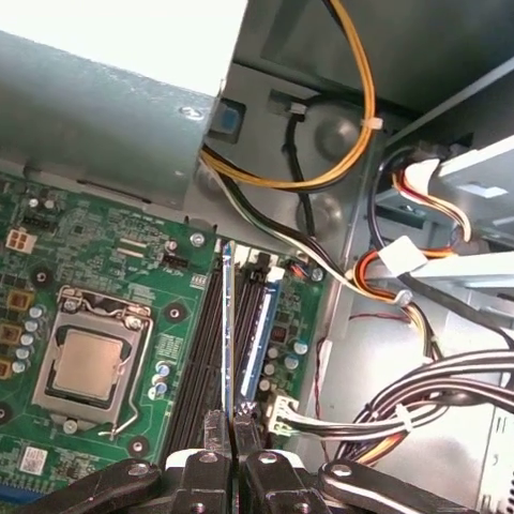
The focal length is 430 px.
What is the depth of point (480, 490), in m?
0.27
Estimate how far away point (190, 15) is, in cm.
10.2
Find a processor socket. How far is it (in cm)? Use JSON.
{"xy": [94, 353], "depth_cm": 22.6}
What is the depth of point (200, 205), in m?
0.26
